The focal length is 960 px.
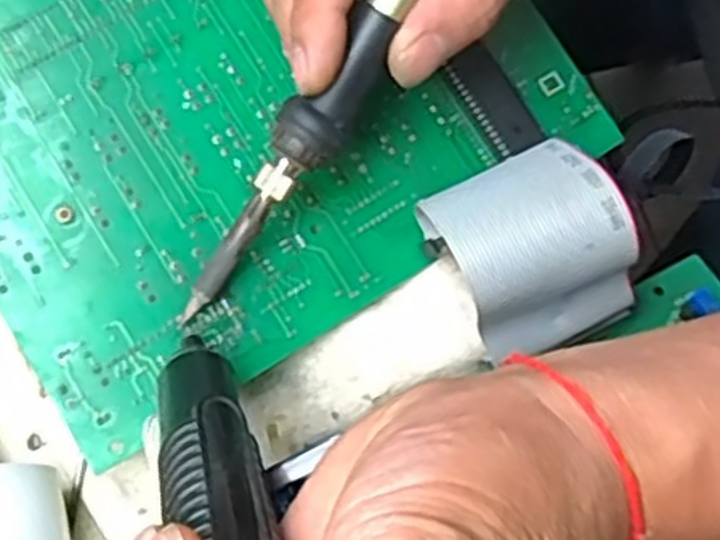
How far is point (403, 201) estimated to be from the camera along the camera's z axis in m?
0.34

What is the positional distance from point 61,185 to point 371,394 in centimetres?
12.7

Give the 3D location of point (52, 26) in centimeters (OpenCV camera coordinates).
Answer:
(-10.7, -8.5, 32.1)

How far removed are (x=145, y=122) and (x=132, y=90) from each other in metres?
0.01

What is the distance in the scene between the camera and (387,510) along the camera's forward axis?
6.95 inches

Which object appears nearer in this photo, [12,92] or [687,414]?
[687,414]

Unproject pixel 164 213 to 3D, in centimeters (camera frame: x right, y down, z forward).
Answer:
(-6.7, -1.9, 32.2)

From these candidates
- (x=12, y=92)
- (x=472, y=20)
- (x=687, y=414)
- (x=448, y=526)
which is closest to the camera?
(x=448, y=526)

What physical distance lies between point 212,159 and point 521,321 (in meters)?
0.12

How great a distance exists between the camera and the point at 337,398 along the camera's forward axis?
0.33 meters

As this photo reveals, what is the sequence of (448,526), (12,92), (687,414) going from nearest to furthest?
(448,526) < (687,414) < (12,92)

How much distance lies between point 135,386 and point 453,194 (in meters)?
0.12

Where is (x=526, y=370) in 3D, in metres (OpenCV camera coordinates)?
(0.037, 0.023, 0.228)

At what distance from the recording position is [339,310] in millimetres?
330

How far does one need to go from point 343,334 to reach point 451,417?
136mm

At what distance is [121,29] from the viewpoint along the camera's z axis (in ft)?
1.07

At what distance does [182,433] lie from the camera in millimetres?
249

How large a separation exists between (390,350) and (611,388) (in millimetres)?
121

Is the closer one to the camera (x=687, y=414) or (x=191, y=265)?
(x=687, y=414)

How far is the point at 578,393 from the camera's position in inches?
8.63

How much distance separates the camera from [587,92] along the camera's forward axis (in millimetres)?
356

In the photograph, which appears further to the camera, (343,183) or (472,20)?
(343,183)

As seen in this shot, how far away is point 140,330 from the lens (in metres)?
0.32
